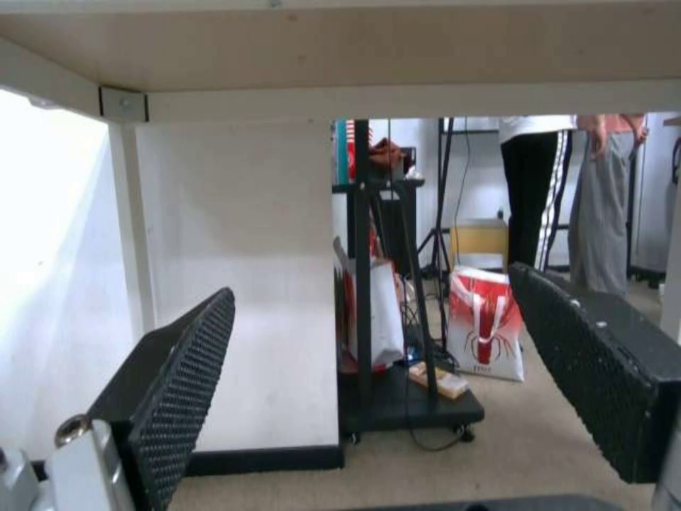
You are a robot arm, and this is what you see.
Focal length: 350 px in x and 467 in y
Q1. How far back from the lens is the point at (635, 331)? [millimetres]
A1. About 80 mm.

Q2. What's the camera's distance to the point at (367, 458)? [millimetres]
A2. 949 mm or so.

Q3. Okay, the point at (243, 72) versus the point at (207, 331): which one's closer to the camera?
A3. Going with the point at (207, 331).

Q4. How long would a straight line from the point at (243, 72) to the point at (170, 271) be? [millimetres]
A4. Somewhere around 463 mm.

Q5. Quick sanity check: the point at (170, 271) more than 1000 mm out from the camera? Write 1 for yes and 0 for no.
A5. 0

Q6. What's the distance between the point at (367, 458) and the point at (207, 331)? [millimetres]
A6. Approximately 938 mm.

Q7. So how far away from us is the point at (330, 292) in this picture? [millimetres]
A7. Its depth is about 876 mm.

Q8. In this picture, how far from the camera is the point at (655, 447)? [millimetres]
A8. About 72 mm from the camera.

